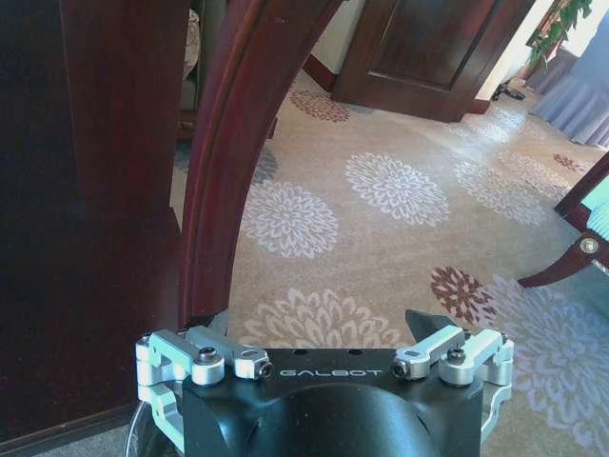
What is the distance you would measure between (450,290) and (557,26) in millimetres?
2541

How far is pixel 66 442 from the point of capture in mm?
561

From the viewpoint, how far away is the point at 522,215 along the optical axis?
5.231 feet

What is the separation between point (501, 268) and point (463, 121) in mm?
1324

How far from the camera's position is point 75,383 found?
568 mm

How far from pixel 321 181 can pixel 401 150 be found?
1.875ft

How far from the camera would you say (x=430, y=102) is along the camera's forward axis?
6.689 ft

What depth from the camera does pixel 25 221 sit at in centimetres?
71.4

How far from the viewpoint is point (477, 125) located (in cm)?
228.5

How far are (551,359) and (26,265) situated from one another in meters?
1.28

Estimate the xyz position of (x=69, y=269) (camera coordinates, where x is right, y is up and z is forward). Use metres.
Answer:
(-0.430, -0.073, 0.689)

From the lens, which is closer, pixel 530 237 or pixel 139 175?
pixel 139 175

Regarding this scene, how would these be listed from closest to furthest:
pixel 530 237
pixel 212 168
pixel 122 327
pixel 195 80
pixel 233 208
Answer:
pixel 212 168, pixel 233 208, pixel 122 327, pixel 195 80, pixel 530 237

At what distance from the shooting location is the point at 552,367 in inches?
39.38

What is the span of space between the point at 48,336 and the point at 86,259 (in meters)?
0.16

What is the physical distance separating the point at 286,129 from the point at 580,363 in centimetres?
124.1

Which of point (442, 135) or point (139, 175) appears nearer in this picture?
point (139, 175)

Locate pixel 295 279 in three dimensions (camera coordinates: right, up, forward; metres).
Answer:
(-0.012, -0.124, 0.947)

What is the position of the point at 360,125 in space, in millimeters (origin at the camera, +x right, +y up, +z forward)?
(282, 497, 1750)

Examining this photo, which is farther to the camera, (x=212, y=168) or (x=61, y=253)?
(x=61, y=253)

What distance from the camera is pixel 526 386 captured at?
92.5 centimetres

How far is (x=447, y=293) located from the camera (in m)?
1.08

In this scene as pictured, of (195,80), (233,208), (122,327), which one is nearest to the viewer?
(233,208)
